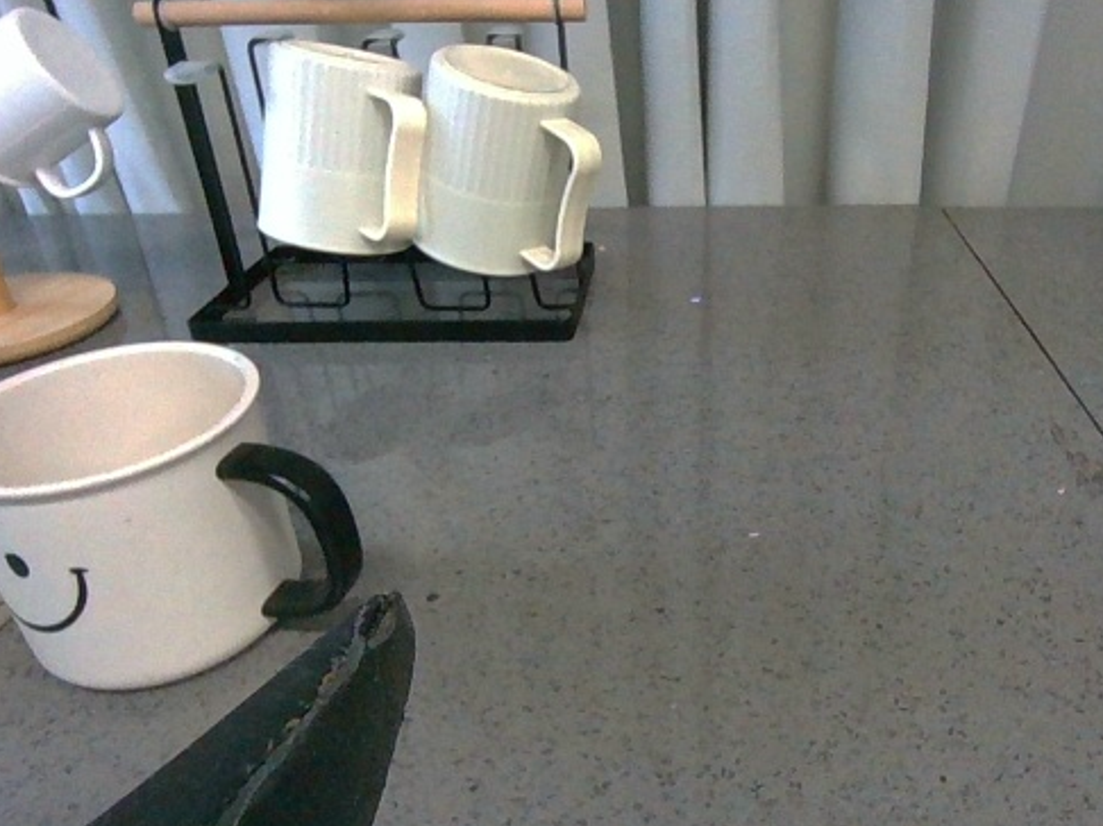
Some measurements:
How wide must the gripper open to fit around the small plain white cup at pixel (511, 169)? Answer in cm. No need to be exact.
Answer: 9 centimeters
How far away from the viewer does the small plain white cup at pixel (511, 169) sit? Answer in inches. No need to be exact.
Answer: 17 inches
